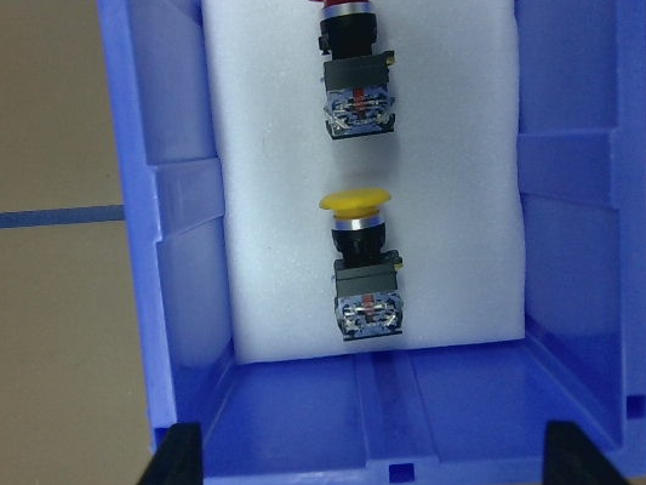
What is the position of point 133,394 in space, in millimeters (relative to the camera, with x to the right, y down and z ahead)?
(-126, 101, 378)

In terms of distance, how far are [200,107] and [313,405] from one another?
0.166 m

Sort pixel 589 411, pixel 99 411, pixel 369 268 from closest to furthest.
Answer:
pixel 589 411 < pixel 369 268 < pixel 99 411

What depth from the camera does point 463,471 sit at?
23.6cm

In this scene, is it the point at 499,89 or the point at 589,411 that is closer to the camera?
the point at 589,411

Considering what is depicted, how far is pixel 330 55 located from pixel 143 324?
0.176 meters

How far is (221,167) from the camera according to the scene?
1.054 feet

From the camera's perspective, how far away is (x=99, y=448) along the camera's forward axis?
0.385 meters

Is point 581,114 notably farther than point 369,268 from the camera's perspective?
No

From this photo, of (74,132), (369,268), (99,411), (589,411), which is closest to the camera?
(589,411)

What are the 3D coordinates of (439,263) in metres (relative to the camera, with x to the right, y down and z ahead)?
(0.068, 0.012, 0.327)

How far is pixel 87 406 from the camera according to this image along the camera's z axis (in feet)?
1.249

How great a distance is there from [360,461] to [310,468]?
2.1 cm

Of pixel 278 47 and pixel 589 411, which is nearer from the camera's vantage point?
pixel 589 411

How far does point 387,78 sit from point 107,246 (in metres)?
0.207

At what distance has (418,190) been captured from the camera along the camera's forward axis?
32.1 centimetres

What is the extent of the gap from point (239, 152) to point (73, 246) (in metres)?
0.132

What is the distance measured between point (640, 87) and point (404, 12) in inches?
5.56

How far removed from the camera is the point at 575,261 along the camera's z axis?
25.8cm

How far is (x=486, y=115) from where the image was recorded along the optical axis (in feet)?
1.025

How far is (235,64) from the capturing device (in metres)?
0.312

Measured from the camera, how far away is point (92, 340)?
373 millimetres

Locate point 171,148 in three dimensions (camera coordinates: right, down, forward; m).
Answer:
(-0.066, -0.041, 0.247)
